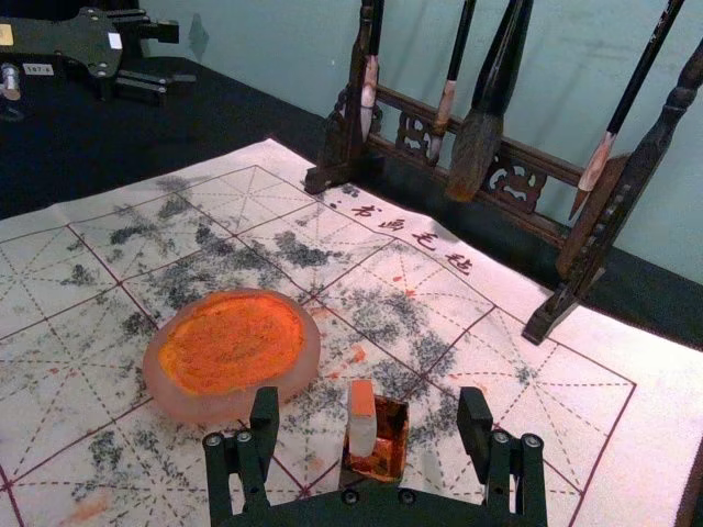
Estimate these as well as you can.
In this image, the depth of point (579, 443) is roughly 241 millimetres.
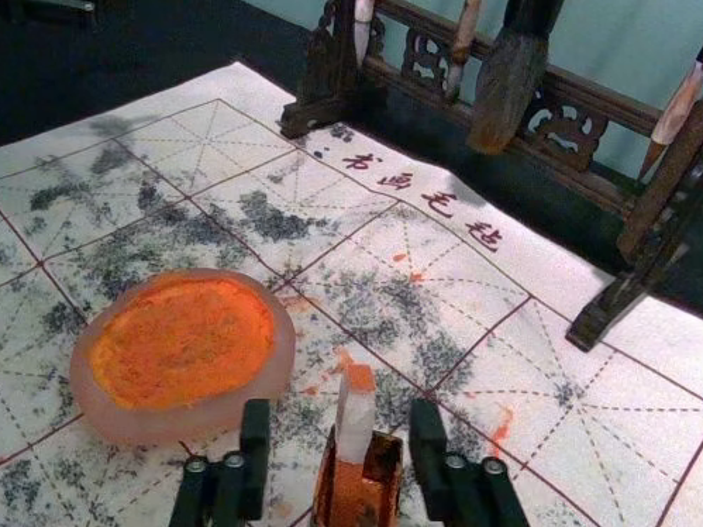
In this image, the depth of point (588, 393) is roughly 276 millimetres.
